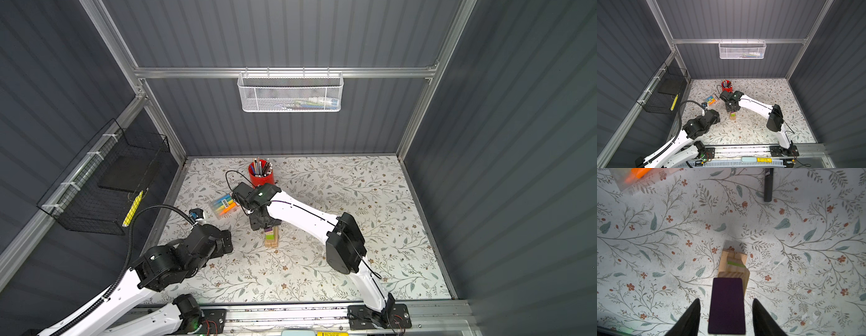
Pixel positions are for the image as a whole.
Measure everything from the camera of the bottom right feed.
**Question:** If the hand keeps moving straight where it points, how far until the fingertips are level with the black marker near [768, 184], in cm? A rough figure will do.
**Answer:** 15 centimetres.

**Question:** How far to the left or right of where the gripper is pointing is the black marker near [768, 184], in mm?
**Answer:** Right by 81 millimetres.

